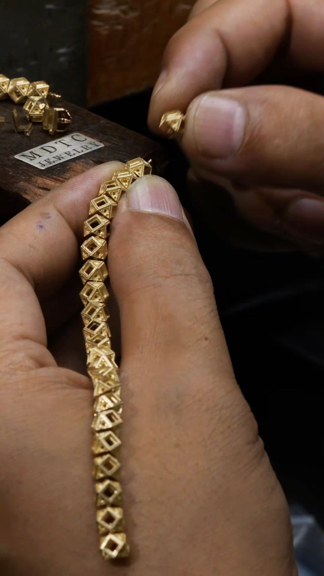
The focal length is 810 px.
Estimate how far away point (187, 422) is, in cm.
18.4
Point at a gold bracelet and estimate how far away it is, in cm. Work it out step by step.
Pixel: (105, 359)
Endpoints: (102, 184), (105, 558)
Size in pixels = sqrt((105 - 102)^2 + (558 - 184)^2) = 374 px
Actual size: about 9.0 cm
Depth = focal length * actual size / size in pixels = 810 * 9.0 / 374 = 19.5 cm
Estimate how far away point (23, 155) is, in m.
0.265
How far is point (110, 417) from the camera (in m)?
0.182
